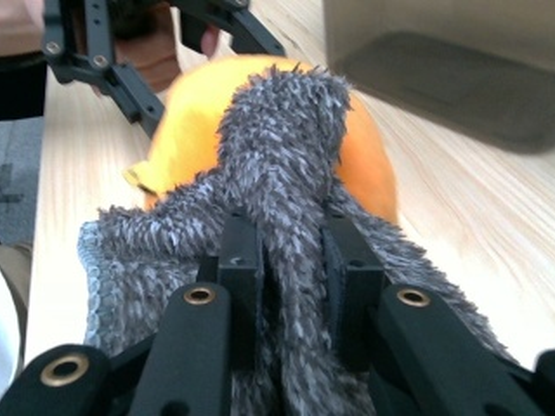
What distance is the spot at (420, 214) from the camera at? 0.240 meters
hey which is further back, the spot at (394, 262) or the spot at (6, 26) the spot at (6, 26)
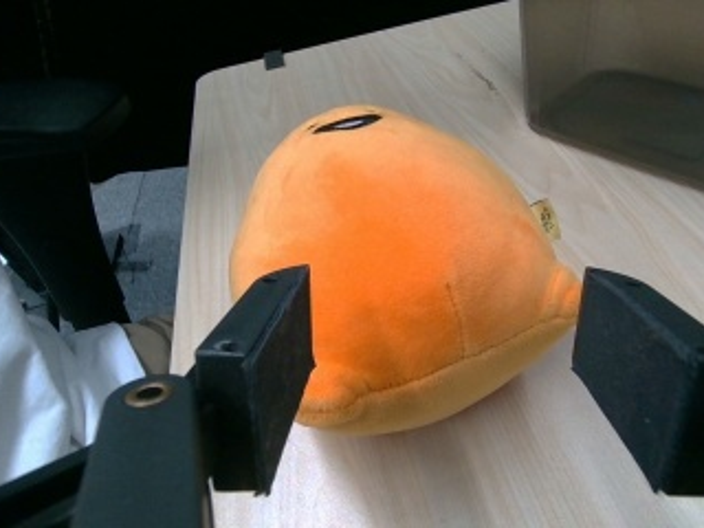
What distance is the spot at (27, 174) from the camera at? 0.423 meters
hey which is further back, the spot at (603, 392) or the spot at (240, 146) the spot at (240, 146)
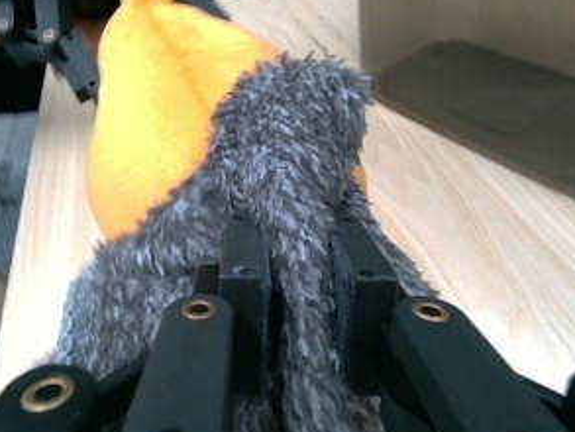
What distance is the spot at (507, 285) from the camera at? 0.219 meters
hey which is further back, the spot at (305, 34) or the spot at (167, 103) the spot at (305, 34)
